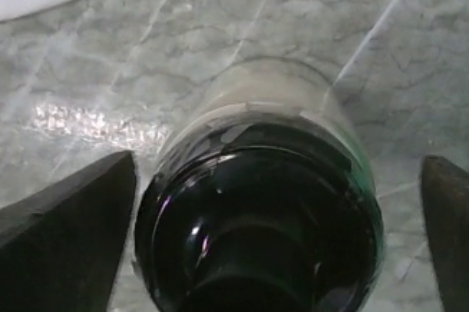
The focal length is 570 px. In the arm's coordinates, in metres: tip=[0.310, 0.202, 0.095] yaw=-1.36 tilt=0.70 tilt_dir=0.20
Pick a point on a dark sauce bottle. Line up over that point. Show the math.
Dark sauce bottle: at (260, 222)
Where the gripper would land: (274, 168)
Offset right in the picture ≈ -0.001 m
Offset up in the picture ≈ 0.001 m
Picture right, in the arm's axes = (cos(yaw), sin(yaw)) = (cos(-1.36), sin(-1.36)) = (0.209, -0.978)
Picture up, in the arm's axes = (-sin(yaw), cos(yaw)) = (0.978, 0.209)
Move = offset right * picture right + offset up * picture up = -0.001 * (0.209, -0.978) + 0.001 * (0.978, 0.209) = (0.001, 0.001) m
Goal = tip + move = (0.310, 0.202) + (0.001, 0.001) = (0.311, 0.203) m
Distance to move = sqrt(0.001^2 + 0.001^2) = 0.001 m
Lined up before moving (within 0.02 m)? 0.001 < 0.02, so yes
